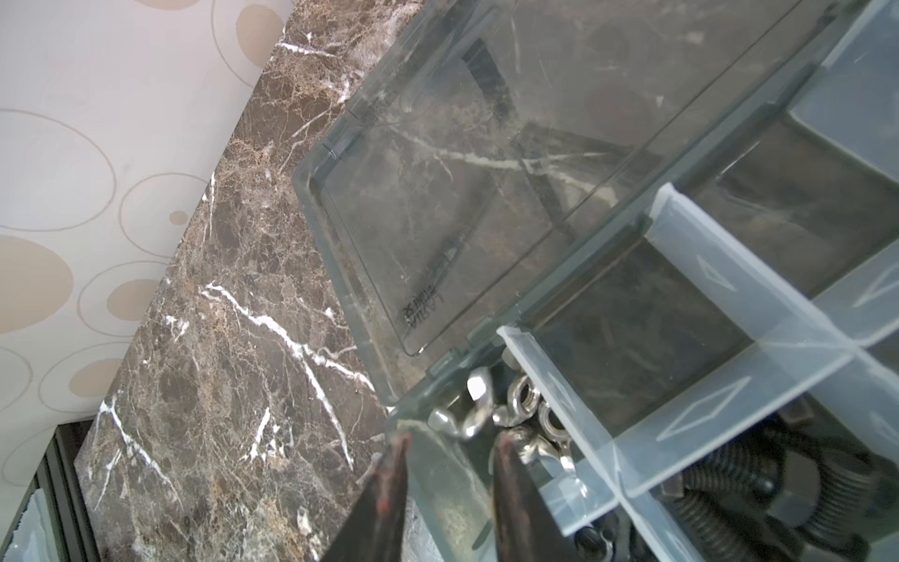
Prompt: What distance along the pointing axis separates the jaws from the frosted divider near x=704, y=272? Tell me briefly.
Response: 0.050 metres or so.

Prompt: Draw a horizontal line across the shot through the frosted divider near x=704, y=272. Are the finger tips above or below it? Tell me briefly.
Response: In the shot, the finger tips are below the frosted divider near x=704, y=272.

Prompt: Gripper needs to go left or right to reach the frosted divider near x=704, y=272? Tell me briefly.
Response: Right, no doubt.

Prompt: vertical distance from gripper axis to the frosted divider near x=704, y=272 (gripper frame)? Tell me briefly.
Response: Moving 0.035 metres up aligns it.

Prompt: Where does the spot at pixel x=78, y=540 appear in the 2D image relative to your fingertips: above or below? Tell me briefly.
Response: In the 2D image, the spot at pixel x=78, y=540 is below the fingertips.

